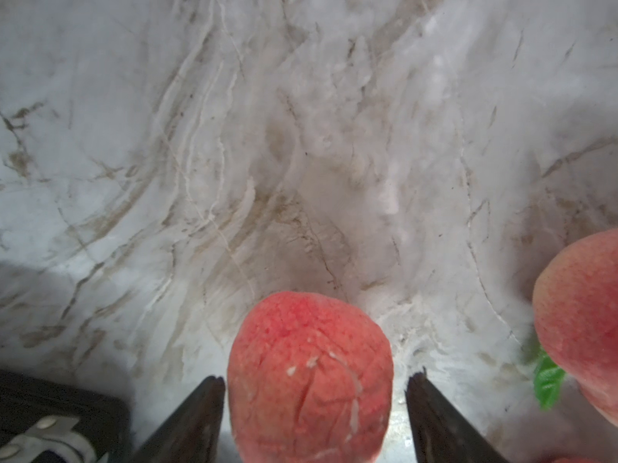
The z-distance from the camera to pixel <584, 96> is 11.1 cm.
The depth at pixel <380, 173> is 11.9 cm.
The segment joining pixel <417, 315> and pixel <78, 228> has a length of 17.2 cm.
Seen from the camera, pixel <78, 228> lies at a depth of 13.2 cm.
The depth at pixel <252, 26> is 11.8 cm.
